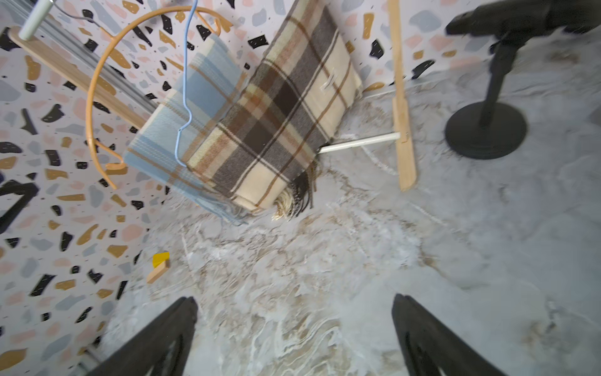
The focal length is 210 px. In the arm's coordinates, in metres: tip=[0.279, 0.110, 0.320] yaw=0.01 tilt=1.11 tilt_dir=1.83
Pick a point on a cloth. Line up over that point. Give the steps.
Cloth: at (259, 149)
Spot straight below the gripper: (388, 329)
Offset right in the picture: about -0.144 m
Offset up in the picture: about 0.258 m
Picture right, in the arm's axes = (cos(yaw), sin(yaw)) = (cos(0.01), sin(0.01)) = (1.000, 0.010)
Picture up, in the arm's axes = (-sin(yaw), cos(yaw)) = (-0.010, 1.000)
Move = offset right * picture right + offset up * picture up = -0.144 * (1.000, 0.010) + 0.258 * (-0.010, 1.000) = (-0.147, 0.257) m
New position = tip + move = (0.279, 0.110) + (-0.147, 0.257) = (0.132, 0.367) m
Distance to move = sqrt((-0.147)^2 + 0.257^2) = 0.296 m
Lined up already (within 0.02 m)? 0.296 >= 0.02, so no
